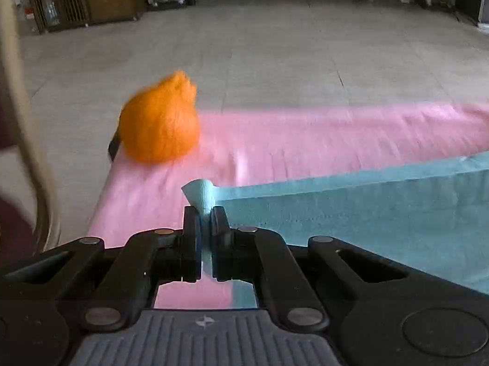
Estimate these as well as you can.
<question>Does the orange ball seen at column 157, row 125 lie within pixel columns 0 to width / 2?</question>
<answer>yes</answer>
<question>To centre the orange ball by extending the frame, which side should I extend, right or left?</question>
<answer>left</answer>
